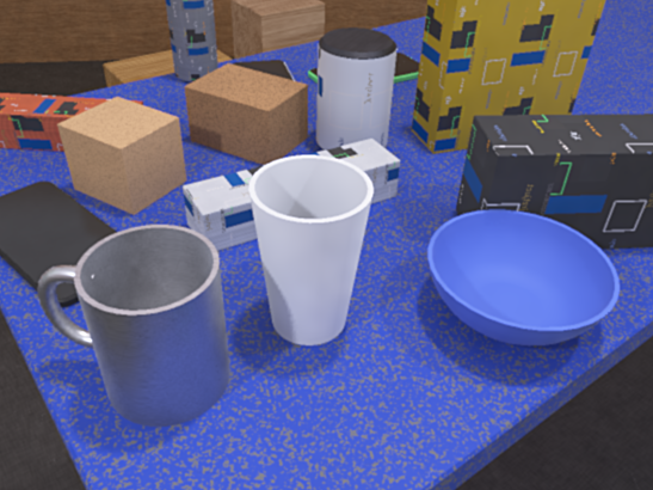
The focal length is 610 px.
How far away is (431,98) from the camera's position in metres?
0.61

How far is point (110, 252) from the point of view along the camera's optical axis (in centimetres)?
35.9

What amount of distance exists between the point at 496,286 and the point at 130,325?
27.6 cm

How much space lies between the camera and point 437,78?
596 millimetres

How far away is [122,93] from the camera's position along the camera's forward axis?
0.72 metres

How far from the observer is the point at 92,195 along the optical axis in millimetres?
549

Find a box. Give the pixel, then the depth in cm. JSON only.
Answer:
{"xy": [124, 153], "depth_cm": 49.6}

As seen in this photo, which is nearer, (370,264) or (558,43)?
(370,264)

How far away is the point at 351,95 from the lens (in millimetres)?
572

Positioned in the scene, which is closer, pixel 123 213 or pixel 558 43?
pixel 123 213

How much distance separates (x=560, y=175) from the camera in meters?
0.46

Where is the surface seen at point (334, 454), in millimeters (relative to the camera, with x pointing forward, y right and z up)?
(352, 5, -121)

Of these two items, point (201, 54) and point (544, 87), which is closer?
point (544, 87)

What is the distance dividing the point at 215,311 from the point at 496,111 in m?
0.41

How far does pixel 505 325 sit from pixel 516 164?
136 mm

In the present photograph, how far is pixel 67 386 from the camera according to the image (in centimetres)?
38.5

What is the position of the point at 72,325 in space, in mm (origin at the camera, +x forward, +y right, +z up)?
(382, -157, -50)

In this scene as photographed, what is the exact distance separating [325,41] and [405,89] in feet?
0.70

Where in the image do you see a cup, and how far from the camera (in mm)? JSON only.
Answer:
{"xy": [306, 247], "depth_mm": 355}
